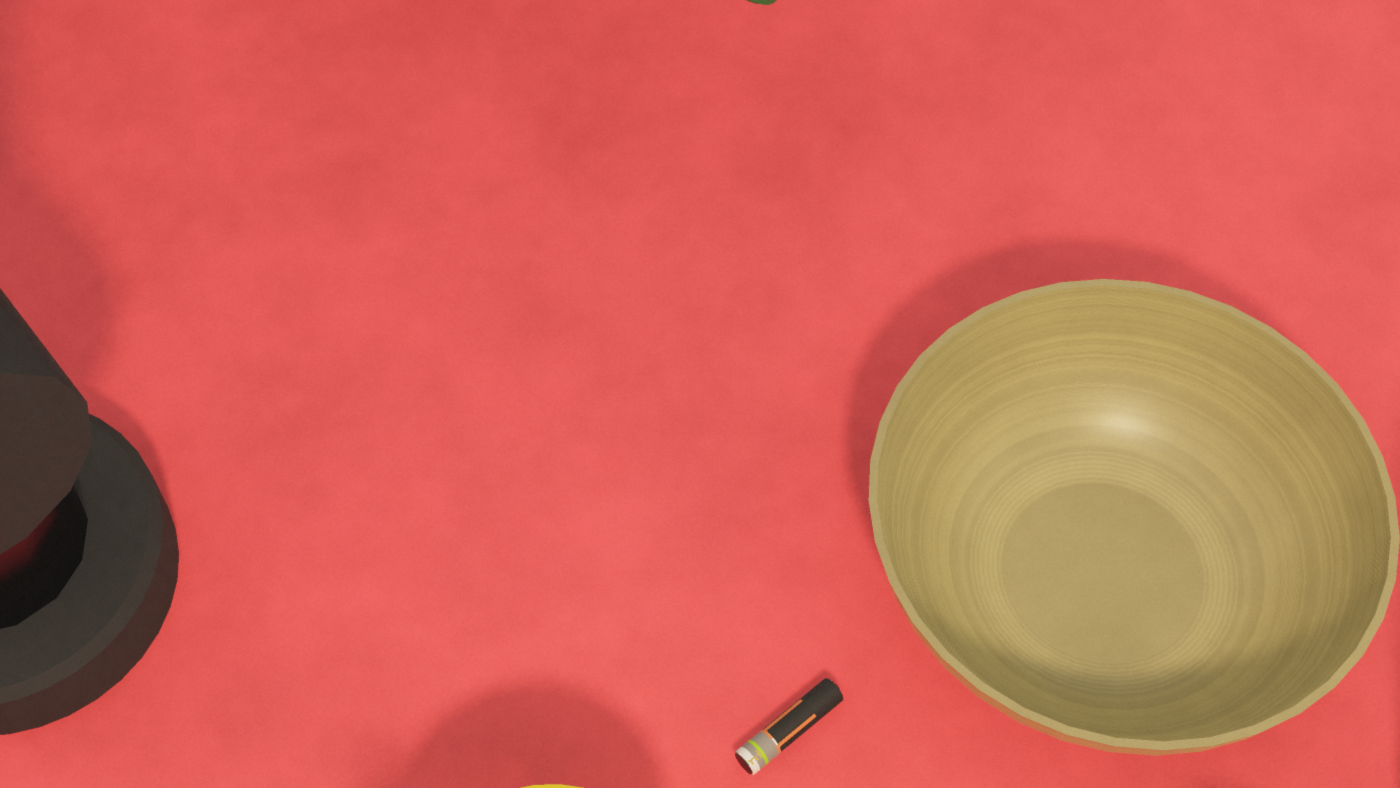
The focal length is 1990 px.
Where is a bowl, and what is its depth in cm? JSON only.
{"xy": [1133, 516], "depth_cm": 76.1}
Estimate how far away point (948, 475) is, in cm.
75.3
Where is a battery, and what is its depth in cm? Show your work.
Position in the image: (789, 726)
Endpoints: (741, 766), (837, 686)
Size in pixels = sqrt((837 - 741)**2 + (766 - 686)**2) = 125 px
Physical size ~ 4.6 cm
Distance from the camera = focal length * physical size / size in pixels = 1990 * 4.6 / 125 = 73.2 cm
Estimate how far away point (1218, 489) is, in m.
0.759
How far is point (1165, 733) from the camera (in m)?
0.692
